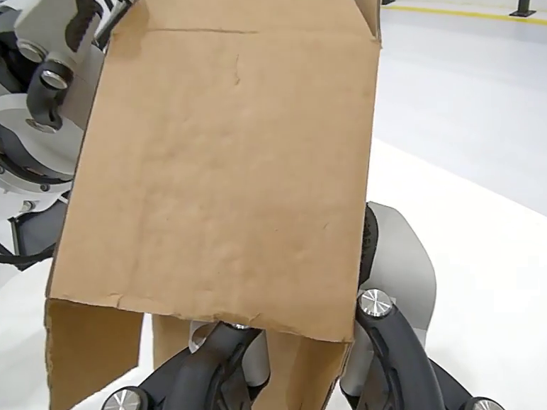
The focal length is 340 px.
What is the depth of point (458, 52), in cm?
224.0
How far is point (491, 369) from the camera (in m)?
0.258
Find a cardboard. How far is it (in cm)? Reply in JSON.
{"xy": [220, 185], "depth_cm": 10.1}
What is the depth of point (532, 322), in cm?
27.4
